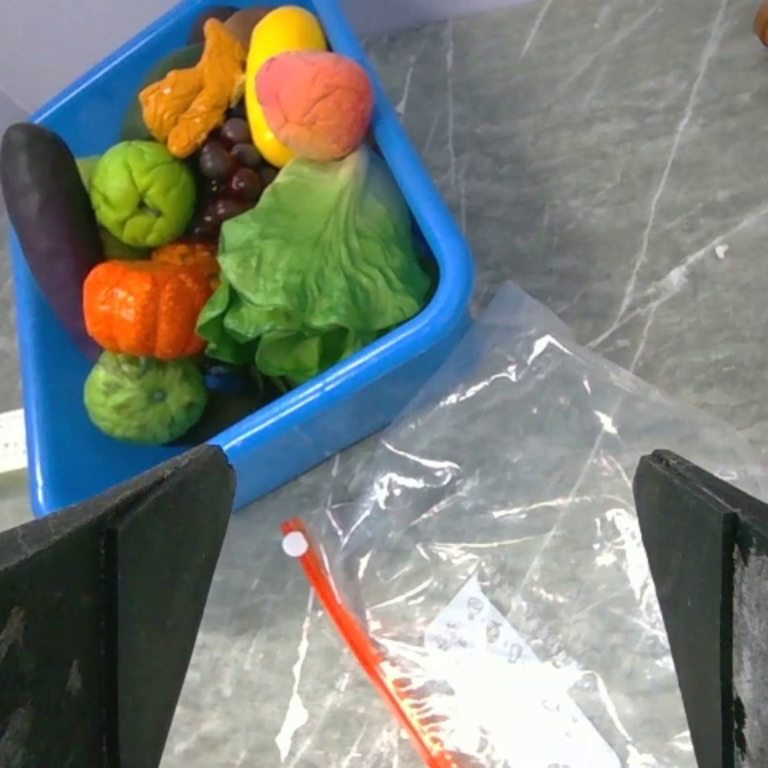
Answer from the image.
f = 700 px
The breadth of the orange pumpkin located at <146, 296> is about 0.07 m.
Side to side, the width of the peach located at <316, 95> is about 0.06 m.
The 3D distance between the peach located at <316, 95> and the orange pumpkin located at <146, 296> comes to 0.15 m.
